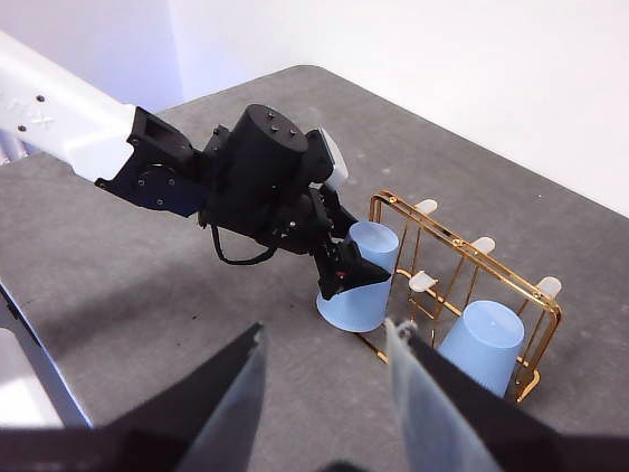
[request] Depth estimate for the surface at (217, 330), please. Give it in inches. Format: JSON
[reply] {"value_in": 24}
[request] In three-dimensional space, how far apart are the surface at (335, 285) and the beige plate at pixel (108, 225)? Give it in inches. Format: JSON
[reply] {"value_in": null}
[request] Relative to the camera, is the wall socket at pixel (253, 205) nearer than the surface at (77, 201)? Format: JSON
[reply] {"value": null}
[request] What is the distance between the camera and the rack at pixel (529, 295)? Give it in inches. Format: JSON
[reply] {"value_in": 18}
